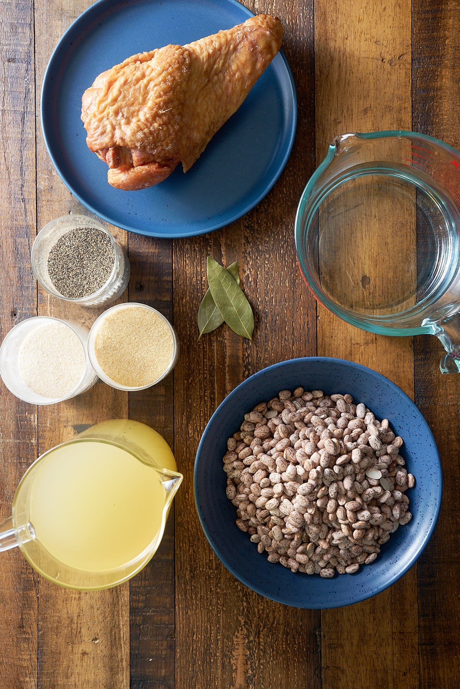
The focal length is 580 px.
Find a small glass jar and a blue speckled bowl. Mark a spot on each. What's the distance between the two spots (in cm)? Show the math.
Small glass jar: at (51, 240), depth ≈ 47.6 cm
Blue speckled bowl: at (225, 510), depth ≈ 44.9 cm
Offset across the image ≈ 25.5 cm
Depth offset = 47.6 - 44.9 = 2.7 cm
Total distance = √(offset across the image² + depth offset²) = √(25.5² + 2.7²) = 25.6 cm
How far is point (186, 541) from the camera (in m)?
0.48
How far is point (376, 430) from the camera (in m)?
0.43
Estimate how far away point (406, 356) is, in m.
0.48
